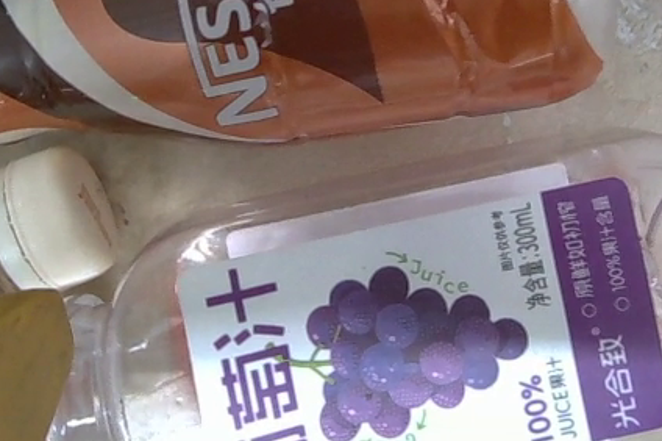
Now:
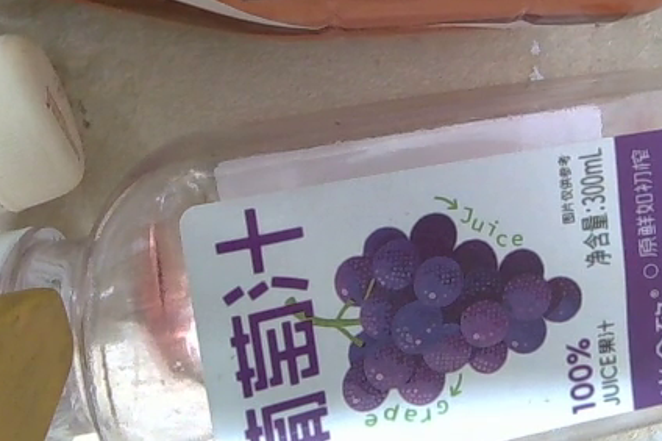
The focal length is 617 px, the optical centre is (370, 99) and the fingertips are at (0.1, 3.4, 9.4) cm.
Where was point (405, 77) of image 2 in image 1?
[390, 157]
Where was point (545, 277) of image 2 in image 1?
[492, 319]
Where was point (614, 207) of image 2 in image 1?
[547, 254]
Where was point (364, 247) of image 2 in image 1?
[330, 298]
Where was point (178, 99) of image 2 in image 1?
[198, 195]
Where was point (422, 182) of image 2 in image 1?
[375, 240]
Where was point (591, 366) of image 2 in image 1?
[545, 401]
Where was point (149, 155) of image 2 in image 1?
[157, 234]
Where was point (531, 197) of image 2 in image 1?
[471, 249]
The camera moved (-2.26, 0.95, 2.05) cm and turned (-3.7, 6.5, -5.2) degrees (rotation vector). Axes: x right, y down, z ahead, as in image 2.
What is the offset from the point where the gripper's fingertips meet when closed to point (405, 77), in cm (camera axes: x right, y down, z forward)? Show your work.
Same point in image 1: (390, 157)
Lens distortion: small
Corrected for the turn = (390, 157) rotated by (3.7, -6.5, 5.2) degrees = (316, 116)
Parallax in x = 316 - 405 = -89 px
Pixels from centre = 316 - 370 = -54 px
Depth = (focal length * move right - pixels from centre * move ahead) / parallax = (617 * (-2.26) - (-54) * 2.05) / (-89) = (-1394.42 - (-110.7)) / (-89) = -1283.72 / (-89) = 14.4 cm
Right of the camera = (x - centre x) * depth / focal length = (405 - 370) * 14.4 / 617 = 0.8 cm
Down from the camera = (y - centre y) * depth / focal length = (77 - 99) * 14.4 / 617 = -0.5 cm
Offset = (right, down, depth) - fingertips = (0.8, -0.5, 14.4) - (0.1, 3.4, 9.4) = (0.7, -3.9, 5.0) cm
Between the fingers? no
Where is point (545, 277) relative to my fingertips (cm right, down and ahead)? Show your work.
Same point in image 1: (492, 319)
Lens distortion: small
Corrected for the turn = (492, 319) rotated by (3.7, -6.5, 5.2) degrees = (401, 279)
Parallax in x = 401 - 545 = -144 px
Pixels from centre = 401 - 370 = 31 px
Depth = (focal length * move right - pixels from centre * move ahead) / parallax = (617 * (-2.26) - 31 * 2.05) / (-144) = (-1394.42 - 63.55) / (-144) = -1457.97 / (-144) = 10.1 cm
Right of the camera = (x - centre x) * depth / focal length = (545 - 370) * 10.1 / 617 = 2.9 cm
Down from the camera = (y - centre y) * depth / focal length = (277 - 99) * 10.1 / 617 = 2.9 cm
Offset = (right, down, depth) - fingertips = (2.9, 2.9, 10.1) - (0.1, 3.4, 9.4) = (2.8, -0.5, 0.7) cm
Between the fingers? maybe
